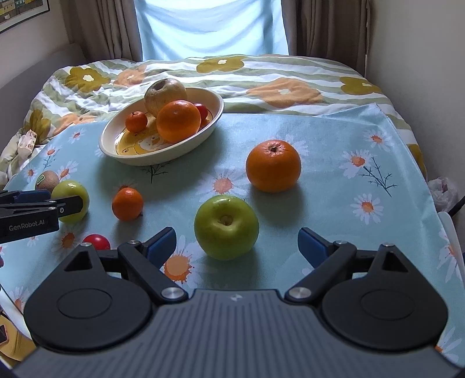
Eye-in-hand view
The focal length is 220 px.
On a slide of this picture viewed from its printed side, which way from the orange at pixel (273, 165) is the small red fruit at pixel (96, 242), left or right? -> left
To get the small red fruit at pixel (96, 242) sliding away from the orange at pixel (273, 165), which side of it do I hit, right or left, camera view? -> right
